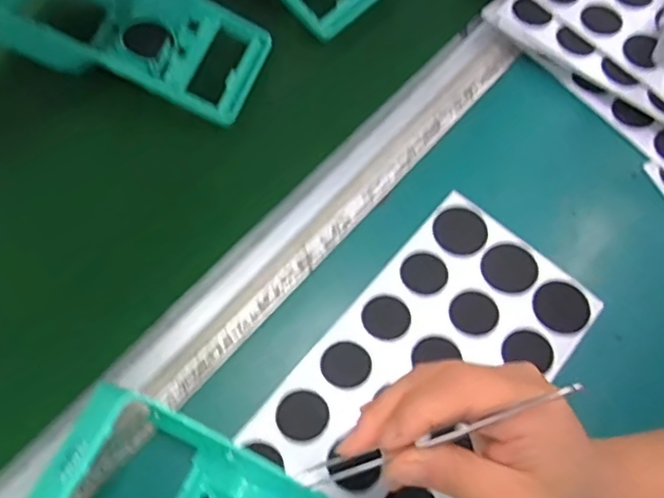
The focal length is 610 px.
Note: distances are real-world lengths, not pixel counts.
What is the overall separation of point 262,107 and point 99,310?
200mm

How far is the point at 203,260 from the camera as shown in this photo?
0.472 meters

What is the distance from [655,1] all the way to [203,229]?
14.51 inches

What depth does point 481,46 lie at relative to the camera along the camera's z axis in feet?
1.482

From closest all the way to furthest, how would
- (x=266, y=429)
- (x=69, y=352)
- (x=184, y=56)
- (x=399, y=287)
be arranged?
(x=266, y=429) → (x=399, y=287) → (x=184, y=56) → (x=69, y=352)

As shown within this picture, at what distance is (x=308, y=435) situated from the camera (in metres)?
0.336

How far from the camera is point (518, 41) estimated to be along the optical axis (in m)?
0.441

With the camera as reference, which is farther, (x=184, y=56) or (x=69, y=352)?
(x=69, y=352)

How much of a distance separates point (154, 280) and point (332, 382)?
192 mm

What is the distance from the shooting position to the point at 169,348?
0.357 m

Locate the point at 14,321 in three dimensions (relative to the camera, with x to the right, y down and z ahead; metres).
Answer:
(-0.242, 0.055, 0.467)

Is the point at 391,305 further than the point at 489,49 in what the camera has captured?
No

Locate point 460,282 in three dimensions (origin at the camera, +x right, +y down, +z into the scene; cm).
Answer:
(7.8, 2.0, 37.4)

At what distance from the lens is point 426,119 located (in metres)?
0.427

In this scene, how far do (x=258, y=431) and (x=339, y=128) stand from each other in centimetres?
24.3

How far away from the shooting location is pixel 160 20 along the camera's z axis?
43.8 cm

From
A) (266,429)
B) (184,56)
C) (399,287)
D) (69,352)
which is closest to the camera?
(266,429)

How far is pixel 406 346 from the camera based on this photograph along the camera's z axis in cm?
35.9

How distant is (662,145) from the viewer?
0.415 m

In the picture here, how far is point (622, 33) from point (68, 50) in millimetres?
378

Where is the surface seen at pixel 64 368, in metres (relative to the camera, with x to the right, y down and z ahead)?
(-0.206, 0.092, 0.470)

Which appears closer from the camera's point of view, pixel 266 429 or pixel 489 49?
pixel 266 429

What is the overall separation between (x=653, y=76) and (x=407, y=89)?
0.163 m
